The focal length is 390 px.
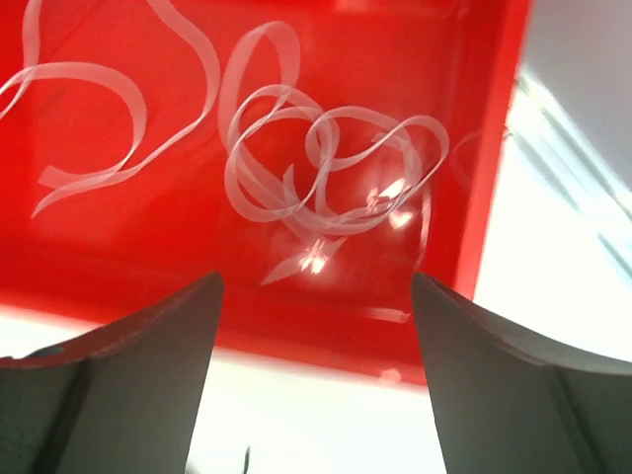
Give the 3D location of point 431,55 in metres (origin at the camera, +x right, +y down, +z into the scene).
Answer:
(0.084, -0.137, 0.281)

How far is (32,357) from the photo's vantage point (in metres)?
0.073

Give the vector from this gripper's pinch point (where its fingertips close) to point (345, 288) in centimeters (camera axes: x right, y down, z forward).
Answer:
(2.4, 2.0, 15.8)

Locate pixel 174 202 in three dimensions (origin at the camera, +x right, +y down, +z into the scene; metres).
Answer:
(-0.118, -0.032, 0.318)

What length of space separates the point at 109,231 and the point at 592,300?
394mm

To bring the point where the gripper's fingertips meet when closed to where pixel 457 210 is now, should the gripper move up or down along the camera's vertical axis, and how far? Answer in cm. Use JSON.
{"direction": "up", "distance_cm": 3.8}

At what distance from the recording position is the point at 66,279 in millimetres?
294

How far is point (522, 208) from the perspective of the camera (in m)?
0.292

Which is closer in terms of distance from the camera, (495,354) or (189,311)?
(495,354)

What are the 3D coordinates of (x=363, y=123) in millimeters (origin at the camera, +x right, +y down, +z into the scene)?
(36, -90, 293)

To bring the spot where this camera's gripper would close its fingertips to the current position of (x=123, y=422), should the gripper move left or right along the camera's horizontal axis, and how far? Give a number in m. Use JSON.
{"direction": "left", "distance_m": 0.038}

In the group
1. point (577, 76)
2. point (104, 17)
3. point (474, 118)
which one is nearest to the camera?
point (474, 118)

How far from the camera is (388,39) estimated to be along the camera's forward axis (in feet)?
0.933

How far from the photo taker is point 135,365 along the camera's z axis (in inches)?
3.23

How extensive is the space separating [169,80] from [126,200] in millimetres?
105

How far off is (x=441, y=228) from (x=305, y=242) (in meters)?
0.104

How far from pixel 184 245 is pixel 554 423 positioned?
0.300 meters

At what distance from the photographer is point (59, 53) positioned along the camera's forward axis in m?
0.317

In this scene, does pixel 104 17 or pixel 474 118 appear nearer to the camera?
pixel 474 118

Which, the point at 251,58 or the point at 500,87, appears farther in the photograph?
the point at 251,58

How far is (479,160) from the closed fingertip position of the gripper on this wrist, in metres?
0.145

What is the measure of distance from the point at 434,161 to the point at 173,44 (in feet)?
0.738

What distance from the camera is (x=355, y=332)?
28.1 centimetres

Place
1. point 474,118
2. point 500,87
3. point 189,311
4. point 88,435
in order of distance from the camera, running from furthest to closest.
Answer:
point 474,118, point 500,87, point 189,311, point 88,435

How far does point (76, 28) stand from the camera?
31.3cm

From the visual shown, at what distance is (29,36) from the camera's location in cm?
31.5

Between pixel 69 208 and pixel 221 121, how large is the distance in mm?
155
